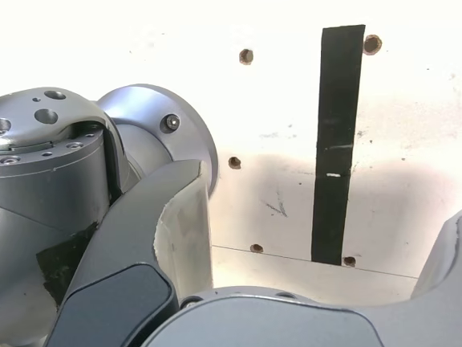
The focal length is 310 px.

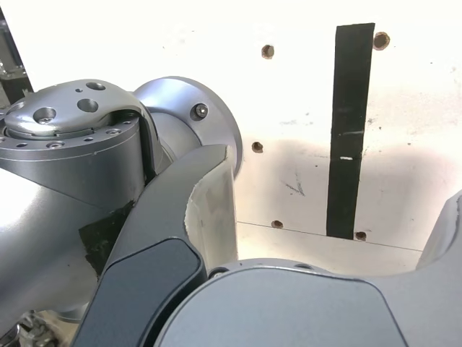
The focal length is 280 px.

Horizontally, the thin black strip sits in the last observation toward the right.
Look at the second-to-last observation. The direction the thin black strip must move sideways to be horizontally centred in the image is left.
